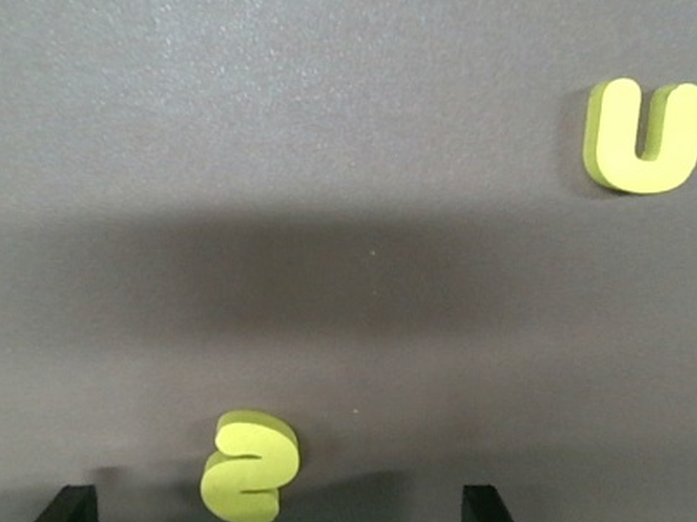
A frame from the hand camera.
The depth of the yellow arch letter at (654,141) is fifteen centimetres.
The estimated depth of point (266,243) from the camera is fifteen centimetres.
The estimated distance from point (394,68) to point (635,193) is six centimetres.
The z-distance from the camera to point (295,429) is sixteen centimetres.
